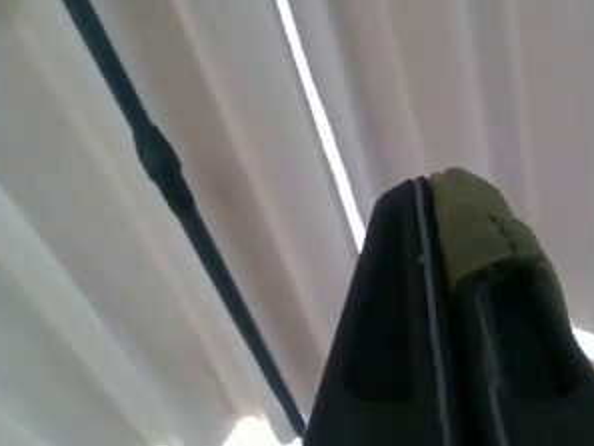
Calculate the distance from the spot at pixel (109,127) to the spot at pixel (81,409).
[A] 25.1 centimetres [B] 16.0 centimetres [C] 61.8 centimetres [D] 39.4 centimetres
C
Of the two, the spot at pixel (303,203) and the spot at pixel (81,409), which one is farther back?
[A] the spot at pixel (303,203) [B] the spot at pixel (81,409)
B
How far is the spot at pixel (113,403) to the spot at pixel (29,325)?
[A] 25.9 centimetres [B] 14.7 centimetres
A
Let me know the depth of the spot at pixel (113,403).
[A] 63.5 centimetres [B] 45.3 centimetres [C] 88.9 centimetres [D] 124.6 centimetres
D
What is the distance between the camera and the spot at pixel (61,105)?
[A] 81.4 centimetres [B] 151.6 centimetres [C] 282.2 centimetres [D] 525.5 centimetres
A
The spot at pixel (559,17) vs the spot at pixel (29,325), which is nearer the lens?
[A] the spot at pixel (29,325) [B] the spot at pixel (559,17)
B
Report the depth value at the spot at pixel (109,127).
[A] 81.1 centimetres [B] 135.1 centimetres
A
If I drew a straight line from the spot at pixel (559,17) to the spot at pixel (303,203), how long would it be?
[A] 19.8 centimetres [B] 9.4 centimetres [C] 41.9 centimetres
C
